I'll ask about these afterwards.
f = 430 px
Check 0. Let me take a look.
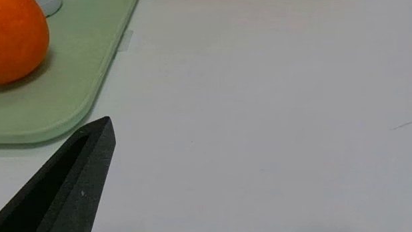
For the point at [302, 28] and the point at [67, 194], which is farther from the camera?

the point at [302, 28]

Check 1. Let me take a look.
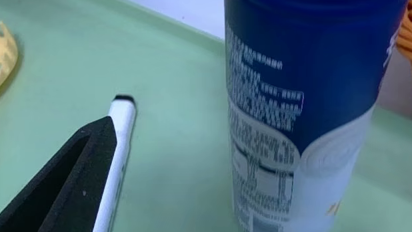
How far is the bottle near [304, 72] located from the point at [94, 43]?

23.1 cm

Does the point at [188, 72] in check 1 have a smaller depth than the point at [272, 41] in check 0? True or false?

true

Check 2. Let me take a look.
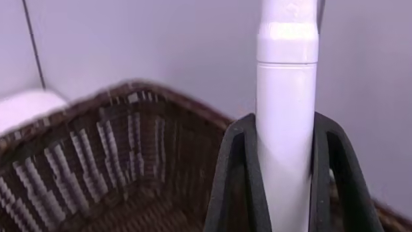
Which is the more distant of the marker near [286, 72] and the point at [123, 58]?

the point at [123, 58]

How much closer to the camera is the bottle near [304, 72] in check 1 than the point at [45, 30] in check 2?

43.4 cm

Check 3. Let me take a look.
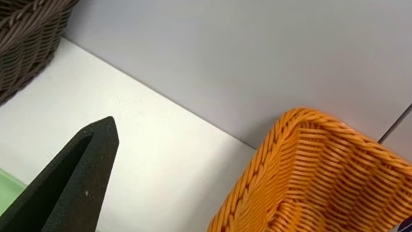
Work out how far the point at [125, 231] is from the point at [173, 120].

13.4 cm

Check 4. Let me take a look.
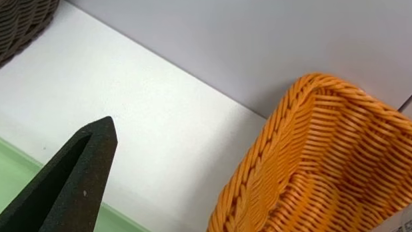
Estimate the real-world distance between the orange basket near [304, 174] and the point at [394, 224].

11.2 cm

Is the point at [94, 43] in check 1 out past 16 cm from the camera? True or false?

true

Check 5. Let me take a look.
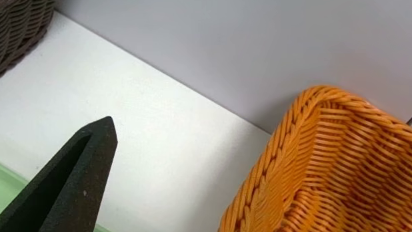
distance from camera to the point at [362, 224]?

35.1 cm

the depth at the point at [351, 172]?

35.0 cm

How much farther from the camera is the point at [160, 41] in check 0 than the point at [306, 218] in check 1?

18.5 cm

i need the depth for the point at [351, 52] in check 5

31.3 cm

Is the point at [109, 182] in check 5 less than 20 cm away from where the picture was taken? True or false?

false

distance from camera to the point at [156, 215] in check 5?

32.9 cm

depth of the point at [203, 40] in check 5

37.5 cm

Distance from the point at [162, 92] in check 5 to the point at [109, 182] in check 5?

10.8 cm

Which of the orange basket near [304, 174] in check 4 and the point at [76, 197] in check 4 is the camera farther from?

the orange basket near [304, 174] in check 4

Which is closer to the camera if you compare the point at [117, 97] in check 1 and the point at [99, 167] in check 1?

the point at [99, 167] in check 1

